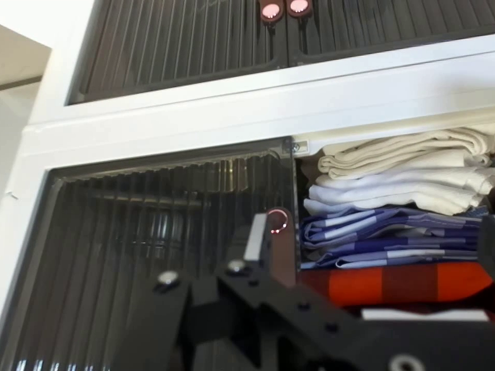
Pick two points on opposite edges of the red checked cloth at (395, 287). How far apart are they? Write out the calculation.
Physical size: about 3.0 cm
Edge pixels: (395, 266), (396, 304)
Apparent size = sqrt((396 - 395)^2 + (304 - 266)^2) = 38 px
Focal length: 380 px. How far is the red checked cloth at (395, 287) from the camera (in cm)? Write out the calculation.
Depth = focal length * physical size / apparent size = 380 * 3.0 / 38 = 30.0 cm
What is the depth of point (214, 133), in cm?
29.0
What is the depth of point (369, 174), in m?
0.337
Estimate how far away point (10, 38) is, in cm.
92.6
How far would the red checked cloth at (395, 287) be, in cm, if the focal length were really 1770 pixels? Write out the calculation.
Depth = focal length * physical size / apparent size = 1770 * 3.0 / 38 = 139.7 cm
